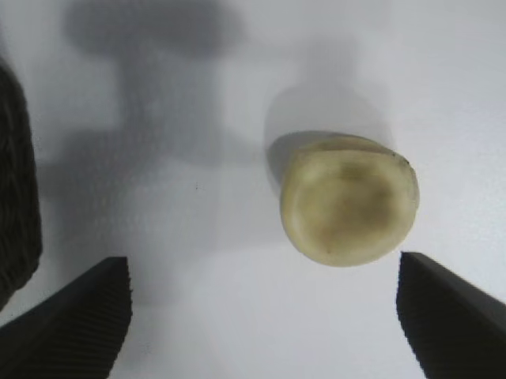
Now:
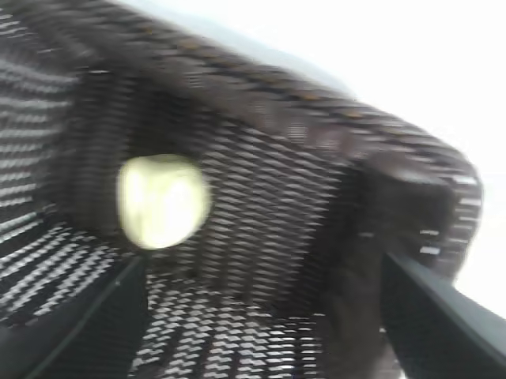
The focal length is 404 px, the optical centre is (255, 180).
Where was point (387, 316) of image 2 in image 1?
on the gripper
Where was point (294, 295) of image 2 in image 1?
out of view
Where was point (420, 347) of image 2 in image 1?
on the gripper
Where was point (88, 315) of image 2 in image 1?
on the gripper
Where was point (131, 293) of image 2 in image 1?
on the gripper
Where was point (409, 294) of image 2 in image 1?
on the gripper
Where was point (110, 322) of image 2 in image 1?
on the gripper
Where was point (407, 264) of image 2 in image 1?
on the gripper
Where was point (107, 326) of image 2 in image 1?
on the gripper
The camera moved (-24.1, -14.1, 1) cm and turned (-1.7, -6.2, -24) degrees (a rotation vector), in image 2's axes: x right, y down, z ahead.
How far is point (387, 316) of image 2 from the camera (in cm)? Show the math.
In image 1: it moves with the camera, so can't triangulate
Estimated depth ≈ 11.7 cm
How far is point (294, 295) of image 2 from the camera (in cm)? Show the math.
In image 1: out of view, so can't triangulate
Estimated depth ≈ 29.4 cm
